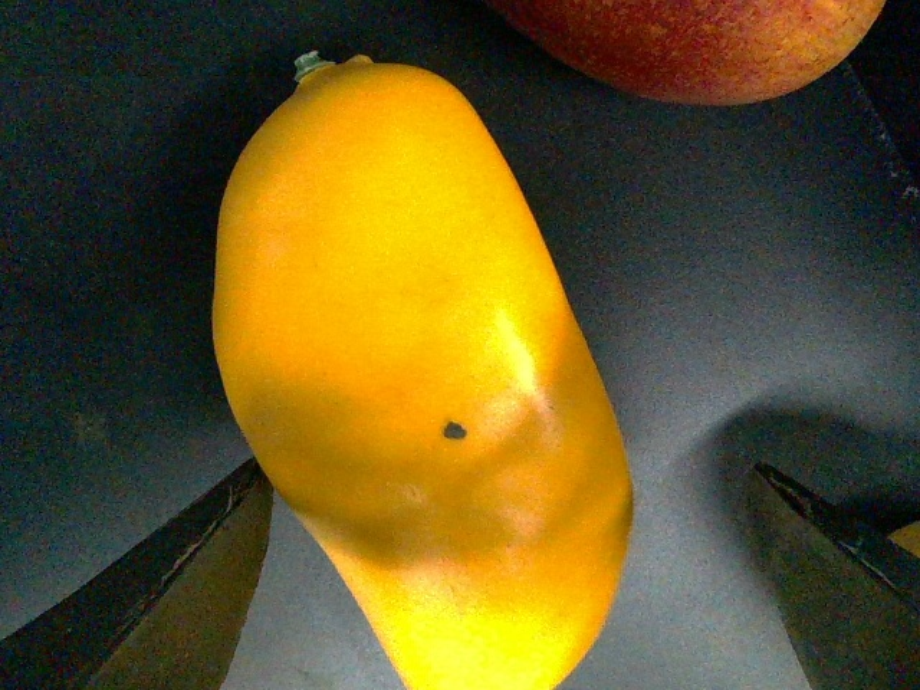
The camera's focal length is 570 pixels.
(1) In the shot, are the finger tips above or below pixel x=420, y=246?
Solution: Below.
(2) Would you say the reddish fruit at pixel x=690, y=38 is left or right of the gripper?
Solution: Right.
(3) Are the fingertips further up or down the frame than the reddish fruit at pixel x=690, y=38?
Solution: Down.
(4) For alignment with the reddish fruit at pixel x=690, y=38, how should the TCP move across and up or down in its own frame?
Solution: Right 2.8 cm; up 6.8 cm.
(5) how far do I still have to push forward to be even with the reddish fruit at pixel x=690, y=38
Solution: Around 2.5 cm.
